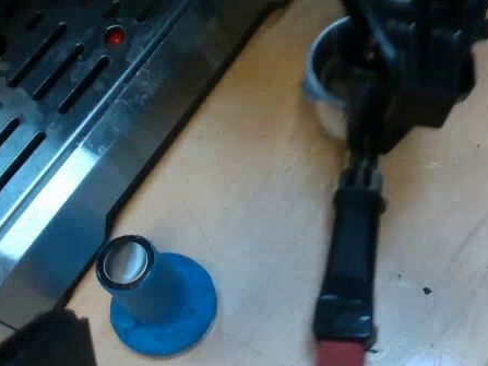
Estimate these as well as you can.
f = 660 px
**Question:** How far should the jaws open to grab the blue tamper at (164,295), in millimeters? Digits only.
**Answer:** 48

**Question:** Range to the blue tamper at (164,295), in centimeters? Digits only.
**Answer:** 28.9

